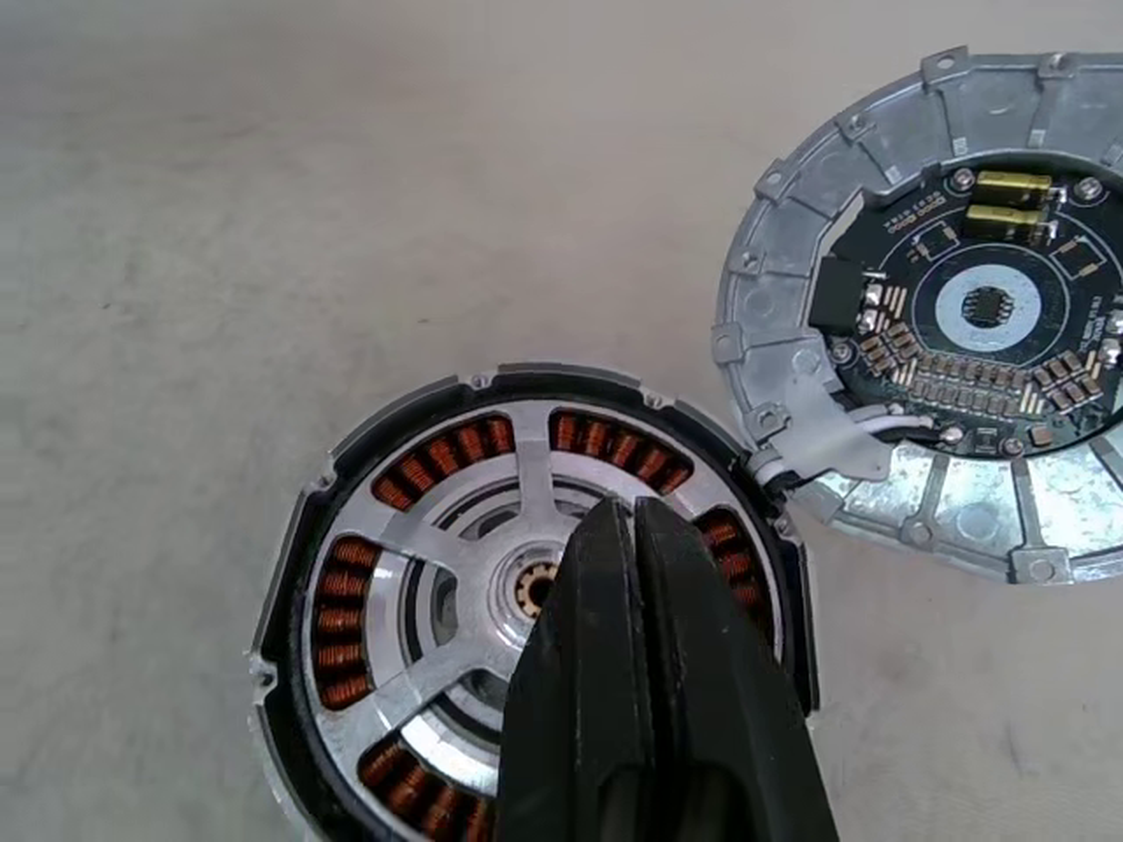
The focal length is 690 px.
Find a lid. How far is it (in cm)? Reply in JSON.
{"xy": [918, 328], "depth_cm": 12.1}
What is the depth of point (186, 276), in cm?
17.1
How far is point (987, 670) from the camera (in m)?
0.139
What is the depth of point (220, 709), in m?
0.124
